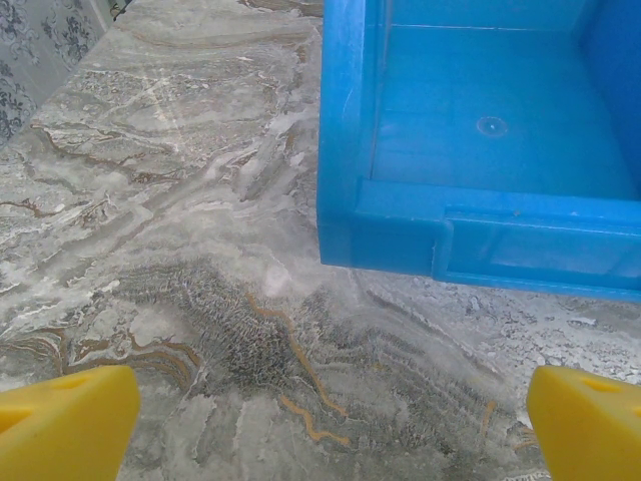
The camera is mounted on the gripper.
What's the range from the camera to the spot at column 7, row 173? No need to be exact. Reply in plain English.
The spot at column 7, row 173 sits about 22 centimetres away.
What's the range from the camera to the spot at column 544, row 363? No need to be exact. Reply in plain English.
The spot at column 544, row 363 sits about 14 centimetres away.
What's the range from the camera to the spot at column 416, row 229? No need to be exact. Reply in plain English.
The spot at column 416, row 229 sits about 12 centimetres away.
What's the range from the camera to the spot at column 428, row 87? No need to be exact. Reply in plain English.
The spot at column 428, row 87 sits about 24 centimetres away.
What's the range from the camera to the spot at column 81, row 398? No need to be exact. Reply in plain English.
The spot at column 81, row 398 sits about 7 centimetres away.
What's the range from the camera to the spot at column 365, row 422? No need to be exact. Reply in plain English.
The spot at column 365, row 422 sits about 14 centimetres away.
